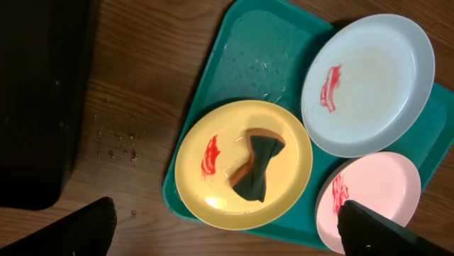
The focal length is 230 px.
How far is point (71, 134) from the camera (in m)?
0.264
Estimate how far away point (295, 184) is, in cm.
33.9
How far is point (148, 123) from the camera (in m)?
0.285
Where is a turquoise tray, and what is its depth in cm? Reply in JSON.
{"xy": [273, 36], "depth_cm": 28.4}
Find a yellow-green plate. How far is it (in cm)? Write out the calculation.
Pixel: (210, 198)
Endpoints: (176, 164), (311, 164)
Span in pixels = 311 - 176 = 135 px
Actual span ≈ 18.6 cm
Depth = focal length * actual span / span in pixels = 230 * 18.6 / 135 = 31.7 cm
